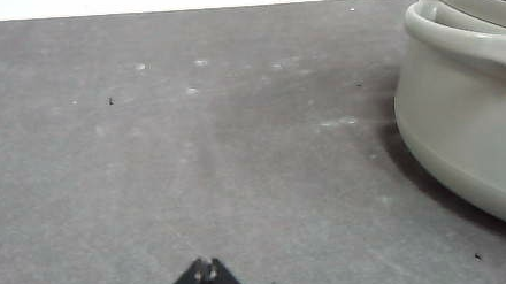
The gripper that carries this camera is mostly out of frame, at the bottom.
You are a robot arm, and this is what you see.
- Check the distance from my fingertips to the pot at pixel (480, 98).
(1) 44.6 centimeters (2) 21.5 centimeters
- 2
